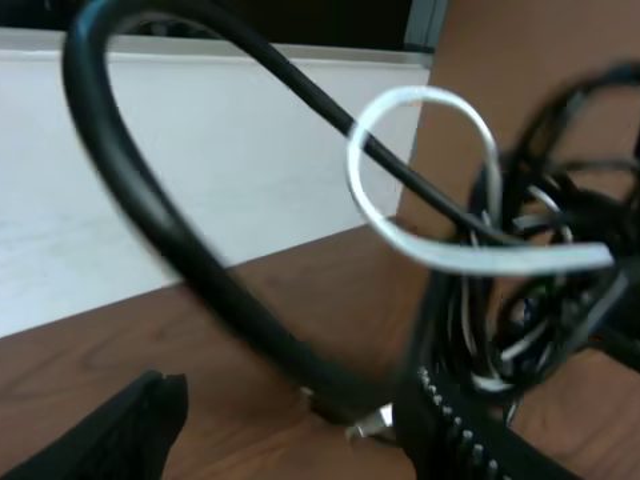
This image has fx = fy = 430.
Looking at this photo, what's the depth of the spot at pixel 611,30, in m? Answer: Around 0.723m.
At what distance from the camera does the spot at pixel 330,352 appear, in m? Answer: About 0.645m from the camera.
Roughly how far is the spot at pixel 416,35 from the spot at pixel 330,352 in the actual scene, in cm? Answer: Roughly 73.5cm in a straight line.
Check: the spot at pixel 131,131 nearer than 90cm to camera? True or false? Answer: True
